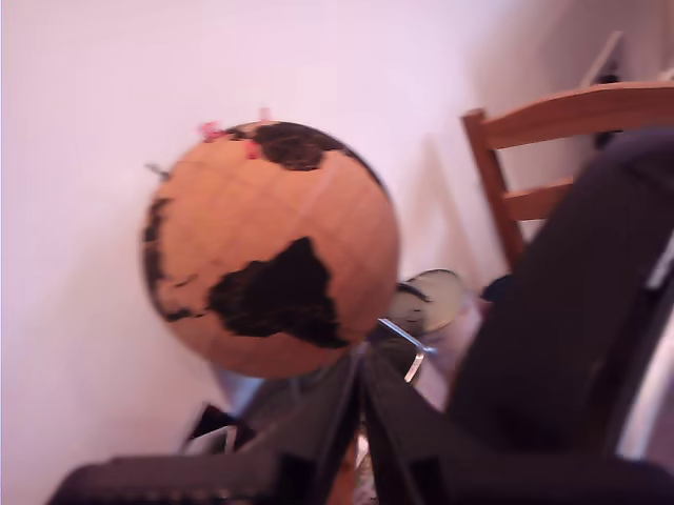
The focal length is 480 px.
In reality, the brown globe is 0.228 m wide.
